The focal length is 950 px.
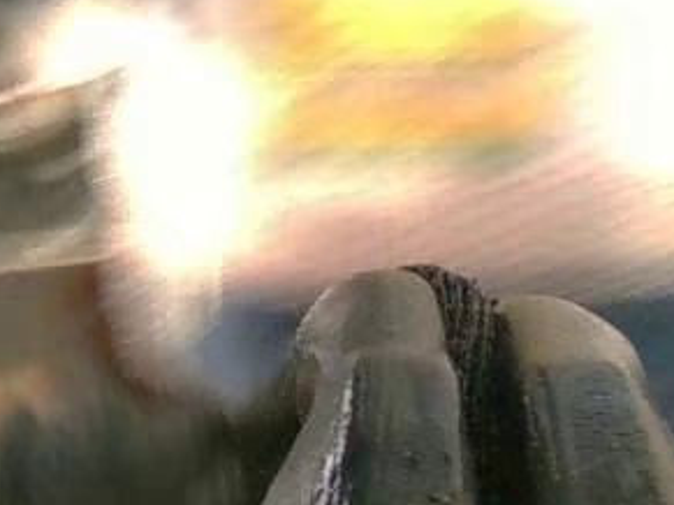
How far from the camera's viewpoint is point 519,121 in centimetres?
26.8

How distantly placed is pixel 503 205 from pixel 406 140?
0.040m

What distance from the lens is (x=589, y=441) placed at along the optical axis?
0.066 metres

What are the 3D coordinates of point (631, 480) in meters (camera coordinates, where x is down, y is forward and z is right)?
(0.015, 0.063, 0.020)

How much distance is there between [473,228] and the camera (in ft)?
0.992

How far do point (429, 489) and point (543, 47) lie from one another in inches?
8.10

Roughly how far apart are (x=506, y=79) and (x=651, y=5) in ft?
0.140

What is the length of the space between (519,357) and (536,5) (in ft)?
0.597

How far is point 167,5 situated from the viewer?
0.826ft

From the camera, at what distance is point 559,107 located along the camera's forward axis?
0.861 feet

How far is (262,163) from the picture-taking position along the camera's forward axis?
29.2 cm

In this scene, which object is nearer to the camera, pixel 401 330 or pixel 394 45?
pixel 401 330

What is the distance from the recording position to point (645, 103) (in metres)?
0.260

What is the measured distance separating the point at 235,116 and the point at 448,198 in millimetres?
70

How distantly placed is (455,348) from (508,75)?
7.42 inches

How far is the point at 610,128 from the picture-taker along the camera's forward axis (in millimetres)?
267

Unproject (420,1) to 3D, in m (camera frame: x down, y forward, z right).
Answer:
(-0.065, 0.242, 0.022)

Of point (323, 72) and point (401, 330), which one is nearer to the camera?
point (401, 330)

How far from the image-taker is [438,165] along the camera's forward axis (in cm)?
28.4

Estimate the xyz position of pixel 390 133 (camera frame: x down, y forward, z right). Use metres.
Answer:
(-0.035, 0.276, 0.016)
